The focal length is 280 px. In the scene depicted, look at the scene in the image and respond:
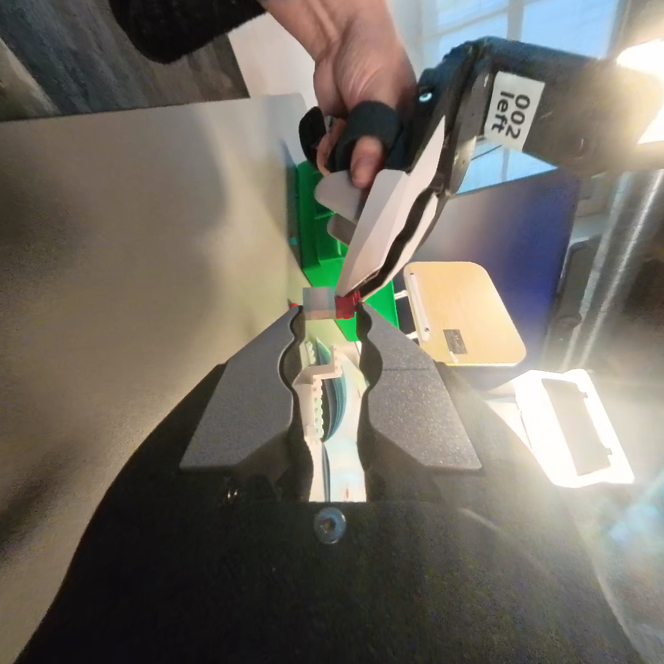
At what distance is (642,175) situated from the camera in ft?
6.432

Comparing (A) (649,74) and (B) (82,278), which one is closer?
(B) (82,278)

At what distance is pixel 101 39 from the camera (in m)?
0.933

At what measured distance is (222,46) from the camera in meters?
1.807

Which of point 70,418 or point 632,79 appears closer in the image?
point 70,418

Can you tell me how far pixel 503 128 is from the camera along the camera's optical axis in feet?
0.586

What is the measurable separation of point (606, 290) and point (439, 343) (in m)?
2.856

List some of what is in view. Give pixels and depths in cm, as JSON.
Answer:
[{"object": "red brick", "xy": [347, 303], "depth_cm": 14.1}, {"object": "small grey block", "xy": [318, 303], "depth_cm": 13.9}, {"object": "wooden chair seat", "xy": [463, 316], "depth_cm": 68.7}]

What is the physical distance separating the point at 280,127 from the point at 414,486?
1.395 feet

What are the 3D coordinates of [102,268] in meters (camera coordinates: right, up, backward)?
(-0.081, 0.022, -0.098)

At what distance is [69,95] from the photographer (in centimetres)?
79.7

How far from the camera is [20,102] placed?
0.206 m

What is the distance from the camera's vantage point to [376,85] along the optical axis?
16.1 centimetres

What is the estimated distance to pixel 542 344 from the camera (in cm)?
192.8

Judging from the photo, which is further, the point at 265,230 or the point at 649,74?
the point at 265,230

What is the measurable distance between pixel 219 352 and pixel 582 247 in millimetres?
1911

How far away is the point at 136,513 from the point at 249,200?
0.225m

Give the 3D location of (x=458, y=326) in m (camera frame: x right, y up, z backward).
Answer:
(0.302, 0.013, -0.666)
